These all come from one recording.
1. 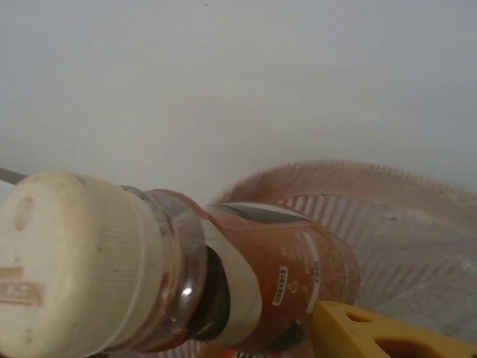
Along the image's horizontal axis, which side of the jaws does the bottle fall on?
left
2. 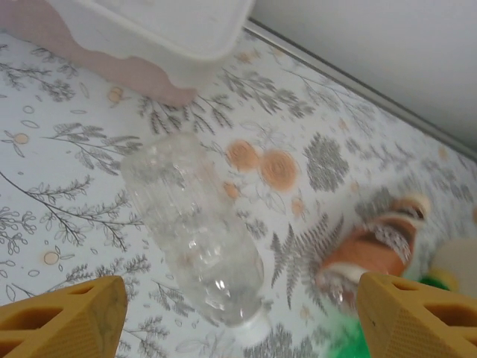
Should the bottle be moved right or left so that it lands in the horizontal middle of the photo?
left
